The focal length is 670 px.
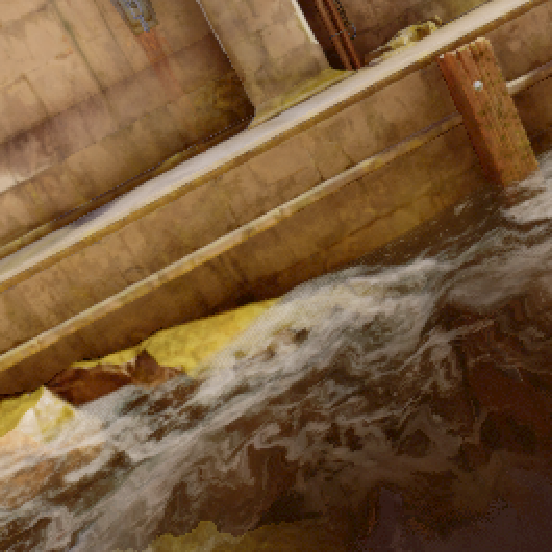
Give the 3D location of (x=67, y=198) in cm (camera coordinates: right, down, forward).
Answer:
(-272, -103, 886)

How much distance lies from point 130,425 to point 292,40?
506 cm

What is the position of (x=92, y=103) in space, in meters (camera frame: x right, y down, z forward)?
(-2.42, -2.32, 8.90)

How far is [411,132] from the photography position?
6702 mm

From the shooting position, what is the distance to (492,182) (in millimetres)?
6742

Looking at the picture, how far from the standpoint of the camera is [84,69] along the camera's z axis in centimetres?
884

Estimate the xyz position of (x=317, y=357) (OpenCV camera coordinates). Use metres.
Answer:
(0.43, 0.79, 6.62)

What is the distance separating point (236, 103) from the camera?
875 cm

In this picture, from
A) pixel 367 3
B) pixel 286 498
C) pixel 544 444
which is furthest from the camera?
pixel 367 3

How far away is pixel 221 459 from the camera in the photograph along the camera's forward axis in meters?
6.57

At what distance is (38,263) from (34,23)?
3812mm

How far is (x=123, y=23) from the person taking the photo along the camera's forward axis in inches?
344

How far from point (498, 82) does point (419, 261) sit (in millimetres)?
1993

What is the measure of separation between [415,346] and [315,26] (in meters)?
4.77

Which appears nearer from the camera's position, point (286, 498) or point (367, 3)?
point (286, 498)

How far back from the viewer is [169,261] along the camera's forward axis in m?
6.79

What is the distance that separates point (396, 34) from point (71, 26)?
4.23m

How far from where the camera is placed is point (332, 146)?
21.8 feet

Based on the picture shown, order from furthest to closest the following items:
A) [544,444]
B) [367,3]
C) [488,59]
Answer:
[367,3] → [488,59] → [544,444]

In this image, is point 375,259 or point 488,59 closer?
point 488,59

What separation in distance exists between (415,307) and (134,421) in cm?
311

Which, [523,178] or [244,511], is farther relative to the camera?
[523,178]

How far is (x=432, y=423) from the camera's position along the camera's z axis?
5.44 meters
